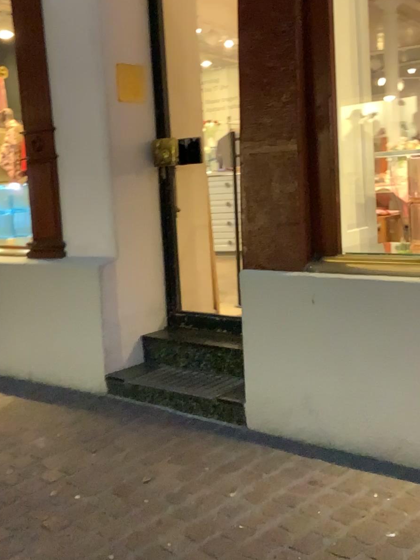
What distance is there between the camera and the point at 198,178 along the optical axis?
4.30m

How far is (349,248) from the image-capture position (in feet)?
10.3

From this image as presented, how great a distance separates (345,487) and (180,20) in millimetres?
2851

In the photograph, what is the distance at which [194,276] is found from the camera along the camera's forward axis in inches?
174

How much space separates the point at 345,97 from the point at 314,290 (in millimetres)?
812

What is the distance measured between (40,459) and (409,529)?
58.9 inches

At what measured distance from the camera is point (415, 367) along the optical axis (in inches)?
110

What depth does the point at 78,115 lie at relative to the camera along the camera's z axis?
395 centimetres

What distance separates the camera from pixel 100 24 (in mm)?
3844

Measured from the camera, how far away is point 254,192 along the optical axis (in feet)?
10.1

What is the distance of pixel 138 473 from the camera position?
2.92 metres

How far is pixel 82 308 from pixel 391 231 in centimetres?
165

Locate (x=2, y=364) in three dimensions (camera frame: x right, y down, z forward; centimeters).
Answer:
(-124, 50, 445)

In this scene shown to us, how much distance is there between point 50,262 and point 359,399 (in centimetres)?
196

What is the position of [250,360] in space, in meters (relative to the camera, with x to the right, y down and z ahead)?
(0.17, 0.33, 3.16)

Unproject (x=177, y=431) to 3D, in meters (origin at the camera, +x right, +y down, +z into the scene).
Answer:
(-0.14, 0.66, 3.32)

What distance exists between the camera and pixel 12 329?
14.4 feet

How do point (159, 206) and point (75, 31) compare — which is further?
point (159, 206)

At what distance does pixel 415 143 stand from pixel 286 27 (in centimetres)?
71
